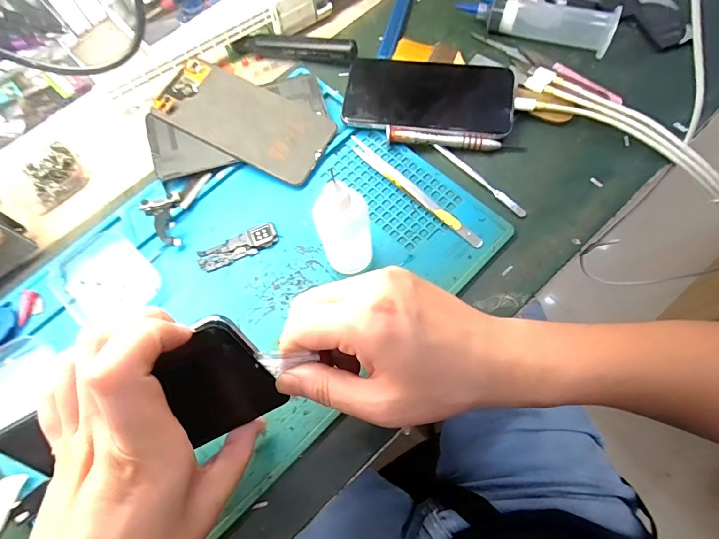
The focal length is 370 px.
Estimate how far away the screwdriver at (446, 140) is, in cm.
30.7
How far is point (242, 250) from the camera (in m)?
0.290
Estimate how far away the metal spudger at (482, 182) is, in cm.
29.9
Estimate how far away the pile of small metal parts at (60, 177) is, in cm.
32.2
